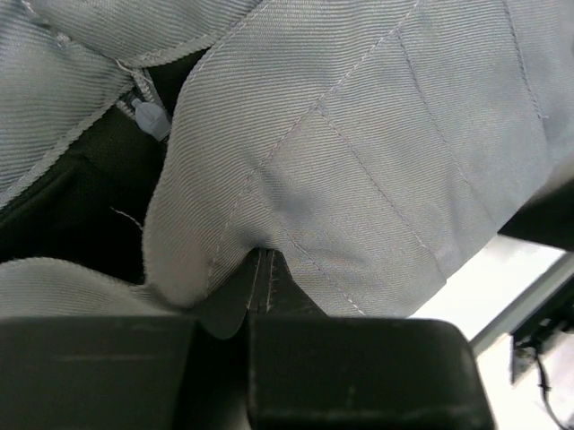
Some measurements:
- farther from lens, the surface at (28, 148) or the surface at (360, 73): surface at (360, 73)
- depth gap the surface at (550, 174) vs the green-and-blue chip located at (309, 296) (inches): Not in frame.
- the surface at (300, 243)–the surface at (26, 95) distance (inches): 4.1
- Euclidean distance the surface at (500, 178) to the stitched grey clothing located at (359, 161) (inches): 4.2
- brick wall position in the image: Brick wall not visible.
